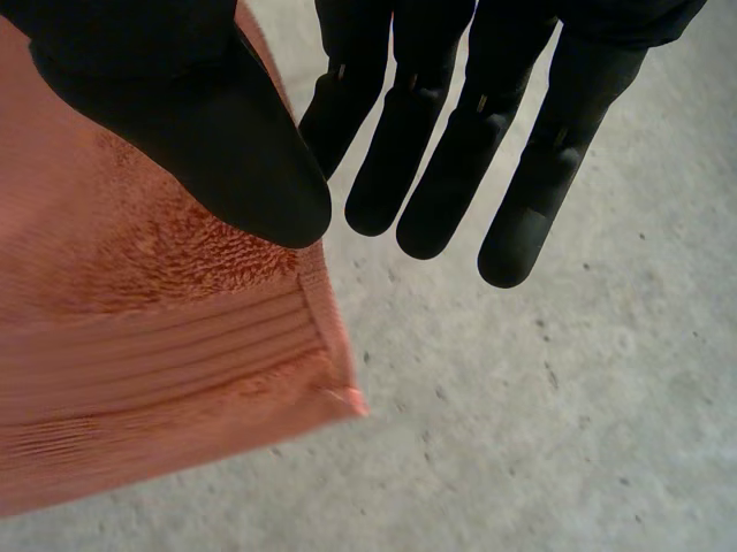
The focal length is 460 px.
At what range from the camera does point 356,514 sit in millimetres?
537

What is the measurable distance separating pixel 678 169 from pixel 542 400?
1.541 feet

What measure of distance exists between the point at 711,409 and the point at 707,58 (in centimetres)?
61.6

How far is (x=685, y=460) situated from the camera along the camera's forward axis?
66.9cm

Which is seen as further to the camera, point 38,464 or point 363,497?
point 363,497

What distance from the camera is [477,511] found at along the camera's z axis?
57.9 centimetres

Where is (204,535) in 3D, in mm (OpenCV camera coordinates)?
(-174, 286, 488)

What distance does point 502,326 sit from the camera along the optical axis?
634mm

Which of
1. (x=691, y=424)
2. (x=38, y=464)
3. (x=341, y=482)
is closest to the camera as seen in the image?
(x=38, y=464)

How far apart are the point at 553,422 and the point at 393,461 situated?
0.238 m

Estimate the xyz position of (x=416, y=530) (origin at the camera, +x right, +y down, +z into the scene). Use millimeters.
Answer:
(64, 318, 553)

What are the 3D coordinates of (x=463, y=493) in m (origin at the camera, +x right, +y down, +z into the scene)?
(0.127, 0.285, 0.579)

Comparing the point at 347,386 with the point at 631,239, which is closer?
the point at 347,386

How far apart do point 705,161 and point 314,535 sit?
0.855m

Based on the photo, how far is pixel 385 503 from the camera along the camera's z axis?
550 millimetres

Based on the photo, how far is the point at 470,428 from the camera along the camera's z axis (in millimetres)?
599

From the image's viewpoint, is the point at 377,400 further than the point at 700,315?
No

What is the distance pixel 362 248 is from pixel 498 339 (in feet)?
0.748

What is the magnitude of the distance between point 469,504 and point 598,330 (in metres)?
0.316

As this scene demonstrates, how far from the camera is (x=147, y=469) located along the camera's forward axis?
481 millimetres

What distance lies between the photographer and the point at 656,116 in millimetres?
763

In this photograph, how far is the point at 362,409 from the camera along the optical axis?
1.829 ft

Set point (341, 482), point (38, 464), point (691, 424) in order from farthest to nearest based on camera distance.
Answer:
point (691, 424) > point (341, 482) > point (38, 464)
